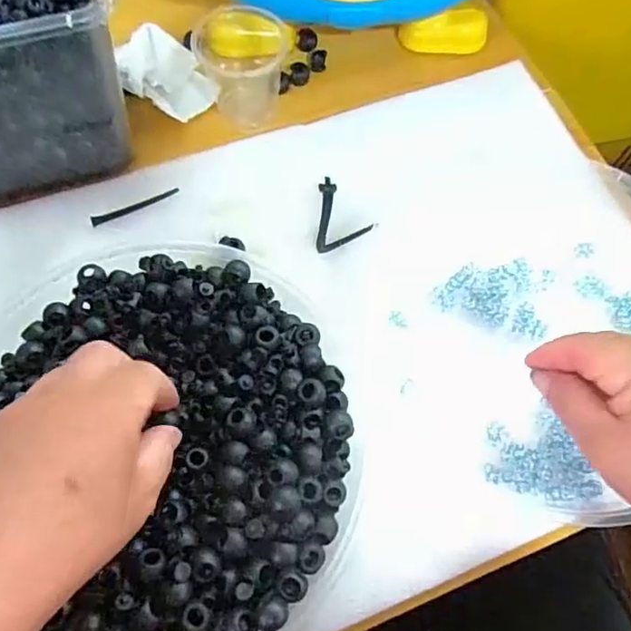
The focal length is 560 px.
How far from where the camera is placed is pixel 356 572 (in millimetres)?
315

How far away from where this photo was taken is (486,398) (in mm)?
346

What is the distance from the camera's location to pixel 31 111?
397 mm

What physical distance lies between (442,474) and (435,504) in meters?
0.018

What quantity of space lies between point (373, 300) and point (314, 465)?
122 millimetres

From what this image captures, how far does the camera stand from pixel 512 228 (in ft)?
1.315

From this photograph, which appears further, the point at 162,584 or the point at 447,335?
the point at 447,335

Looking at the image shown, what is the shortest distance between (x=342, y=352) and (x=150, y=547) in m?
0.152

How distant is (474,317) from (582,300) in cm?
7.7

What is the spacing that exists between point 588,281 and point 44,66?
0.421 metres

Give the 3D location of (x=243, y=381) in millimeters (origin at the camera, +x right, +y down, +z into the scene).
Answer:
(-41, 37, 317)

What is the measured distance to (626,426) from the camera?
0.253 metres

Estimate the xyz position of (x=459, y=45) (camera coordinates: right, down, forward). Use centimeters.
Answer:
(12.8, -24.1, 50.5)

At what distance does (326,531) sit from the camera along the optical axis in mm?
291

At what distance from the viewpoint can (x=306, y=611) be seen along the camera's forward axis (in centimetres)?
30.6

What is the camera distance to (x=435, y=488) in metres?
0.330

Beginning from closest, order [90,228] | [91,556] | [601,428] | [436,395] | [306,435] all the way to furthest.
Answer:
[91,556] < [601,428] < [306,435] < [436,395] < [90,228]

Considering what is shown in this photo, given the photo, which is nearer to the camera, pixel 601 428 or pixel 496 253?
pixel 601 428

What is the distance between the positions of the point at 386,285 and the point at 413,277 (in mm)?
20

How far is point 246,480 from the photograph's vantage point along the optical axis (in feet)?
0.939

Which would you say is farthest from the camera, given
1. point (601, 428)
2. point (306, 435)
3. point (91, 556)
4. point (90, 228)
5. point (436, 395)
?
point (90, 228)

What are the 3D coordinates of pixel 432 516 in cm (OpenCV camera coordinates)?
(6.8, 11.6, 32.5)

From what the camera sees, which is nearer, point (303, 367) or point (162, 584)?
point (162, 584)
